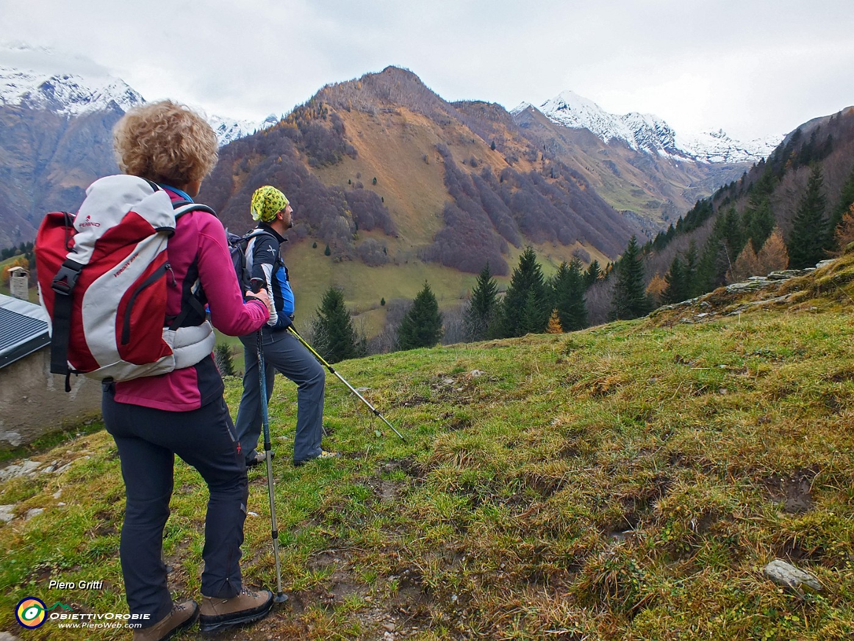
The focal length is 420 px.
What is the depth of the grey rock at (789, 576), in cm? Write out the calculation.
Edges: (767, 563), (819, 590)
Real span ≈ 35.2 cm
Span in pixels = sqrt((819 - 767)^2 + (590 - 563)^2) = 59 px
Depth = focal length * real span / span in pixels = 420 * 35.2 / 59 = 250.6 cm
